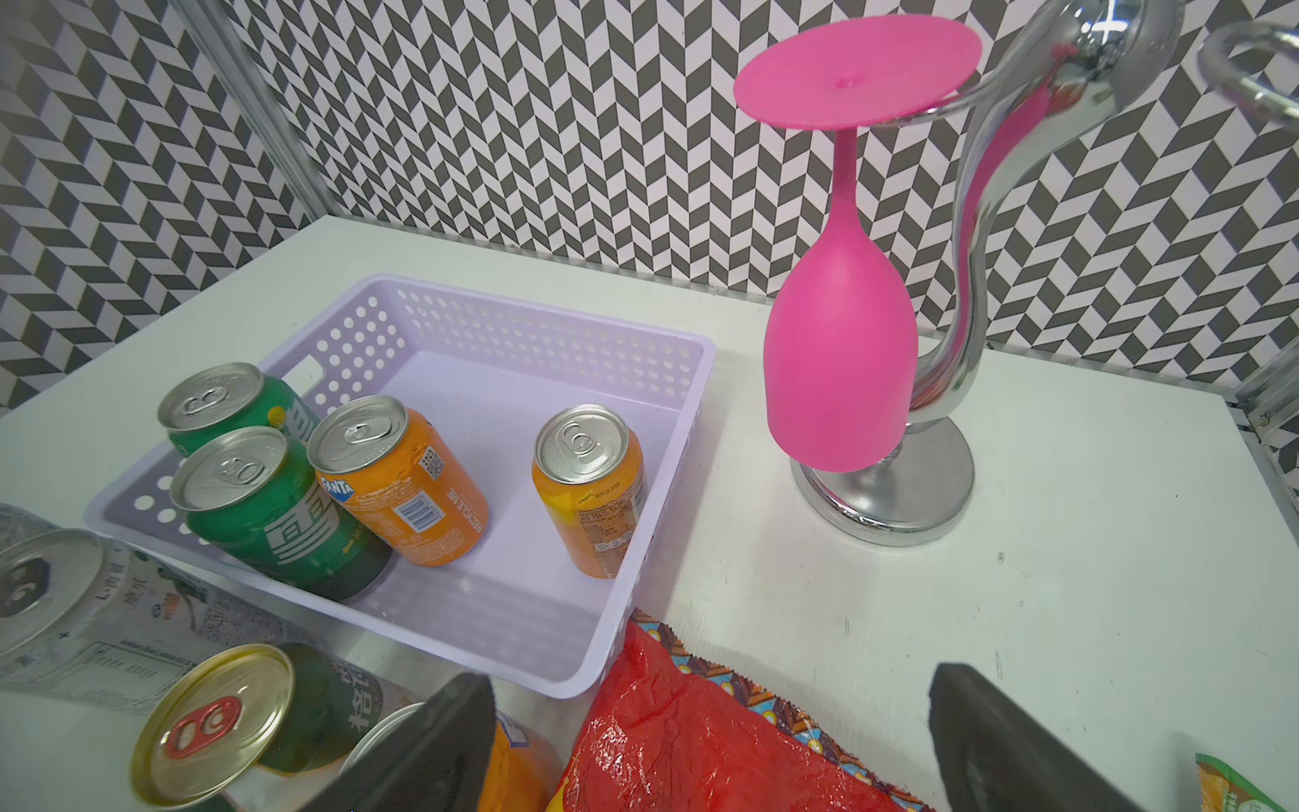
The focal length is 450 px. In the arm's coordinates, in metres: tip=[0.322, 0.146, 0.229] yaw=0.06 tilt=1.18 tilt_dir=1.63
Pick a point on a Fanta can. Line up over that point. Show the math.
Fanta can: pixel (400, 486)
Where the gripper would land: (686, 778)
Gap right in the image ~ -0.168 m
Gap up in the image ~ 0.124 m
Image right, in the arm's axes = (cos(yaw), sin(yaw)) = (cos(0.06), sin(0.06)) = (0.998, 0.060)
Image up, in the arm's axes = (-sin(yaw), cos(yaw)) = (-0.060, 0.998)
Move = gap right * image right + gap up * image up = -0.168 * (0.998, 0.060) + 0.124 * (-0.060, 0.998) = (-0.175, 0.114) m
Target = tip + move = (0.322, 0.146) + (-0.175, 0.114) = (0.147, 0.260) m
Length of the move = sqrt((-0.175)**2 + 0.114**2) = 0.209 m
Lined up already (within 0.02 m)? 0.209 >= 0.02, so no
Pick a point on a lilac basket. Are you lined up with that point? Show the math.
Lilac basket: pixel (535, 316)
Where the gripper would land: (686, 778)
Gap right in the image ~ -0.125 m
Gap up in the image ~ 0.290 m
Image right, in the arm's axes = (cos(yaw), sin(yaw)) = (cos(0.06), sin(0.06)) = (0.998, 0.060)
Image up, in the arm's axes = (-sin(yaw), cos(yaw)) = (-0.060, 0.998)
Move = gap right * image right + gap up * image up = -0.125 * (0.998, 0.060) + 0.290 * (-0.060, 0.998) = (-0.142, 0.282) m
Target = tip + move = (0.322, 0.146) + (-0.142, 0.282) = (0.180, 0.428) m
Length of the move = sqrt((-0.142)**2 + 0.282**2) = 0.316 m
Lined up (within 0.02 m)? 0.316 >= 0.02, so no
